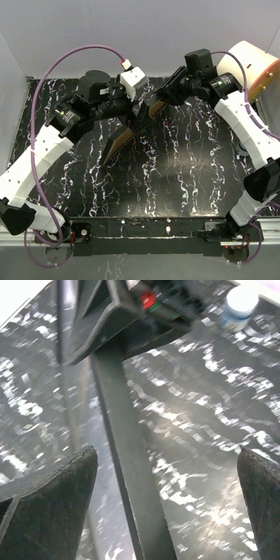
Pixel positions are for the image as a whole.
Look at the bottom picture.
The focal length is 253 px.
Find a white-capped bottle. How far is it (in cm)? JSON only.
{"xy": [236, 306], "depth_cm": 52.7}
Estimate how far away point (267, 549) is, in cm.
10.5
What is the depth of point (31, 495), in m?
0.080
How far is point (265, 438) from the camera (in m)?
0.513
